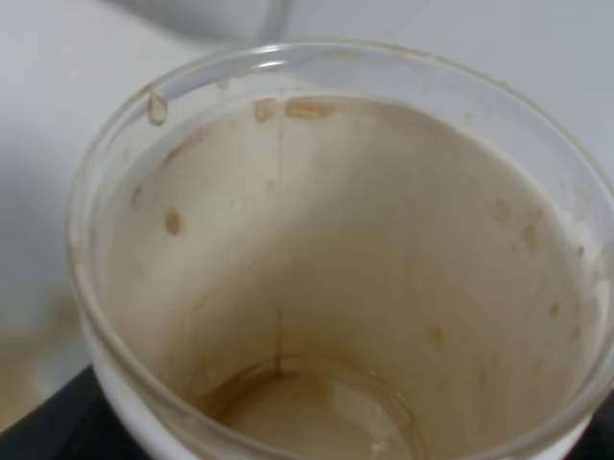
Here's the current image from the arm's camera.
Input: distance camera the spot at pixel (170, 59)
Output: 0.36m
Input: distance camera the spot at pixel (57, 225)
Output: 0.29m
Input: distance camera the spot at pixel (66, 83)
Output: 0.32m
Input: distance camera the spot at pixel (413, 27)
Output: 0.39m
